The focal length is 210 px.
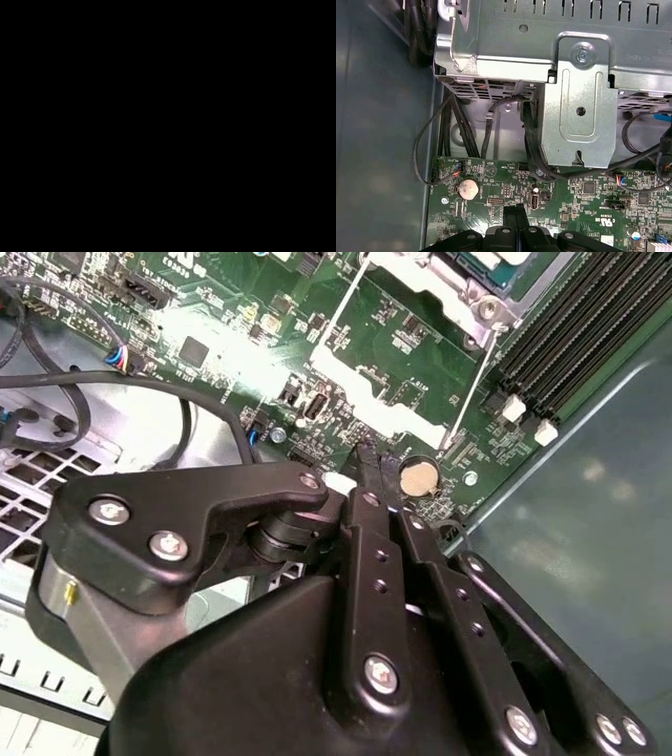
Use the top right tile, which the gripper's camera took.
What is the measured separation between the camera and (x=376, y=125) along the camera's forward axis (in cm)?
11.7

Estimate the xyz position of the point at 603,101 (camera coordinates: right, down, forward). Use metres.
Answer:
(0.065, -0.018, 0.134)

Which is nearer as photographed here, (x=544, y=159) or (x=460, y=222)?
(x=544, y=159)

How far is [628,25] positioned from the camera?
136 millimetres

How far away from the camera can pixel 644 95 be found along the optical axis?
150 mm

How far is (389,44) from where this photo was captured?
0.421 feet

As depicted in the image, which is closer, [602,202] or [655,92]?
[655,92]

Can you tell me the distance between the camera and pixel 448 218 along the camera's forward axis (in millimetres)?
211

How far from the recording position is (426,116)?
0.635 ft

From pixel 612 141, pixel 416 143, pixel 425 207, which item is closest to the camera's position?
pixel 612 141

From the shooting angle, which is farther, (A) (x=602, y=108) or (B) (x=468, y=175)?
(B) (x=468, y=175)

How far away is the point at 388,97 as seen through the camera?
12.8 centimetres

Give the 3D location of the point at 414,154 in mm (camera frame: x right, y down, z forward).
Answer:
(-73, 22, 171)

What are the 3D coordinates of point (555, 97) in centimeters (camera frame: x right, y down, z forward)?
(3.4, -2.0, 13.4)

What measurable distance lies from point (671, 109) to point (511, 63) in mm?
156

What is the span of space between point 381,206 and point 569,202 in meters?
0.170

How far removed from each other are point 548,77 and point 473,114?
0.377ft

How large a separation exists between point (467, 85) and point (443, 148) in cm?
9.3

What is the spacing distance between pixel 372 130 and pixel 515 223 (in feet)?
0.318

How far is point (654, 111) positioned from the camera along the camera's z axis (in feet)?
0.637

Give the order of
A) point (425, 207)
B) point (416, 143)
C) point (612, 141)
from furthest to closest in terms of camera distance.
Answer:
point (425, 207) > point (416, 143) > point (612, 141)

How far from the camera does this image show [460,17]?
13.0cm

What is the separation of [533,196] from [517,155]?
47 mm
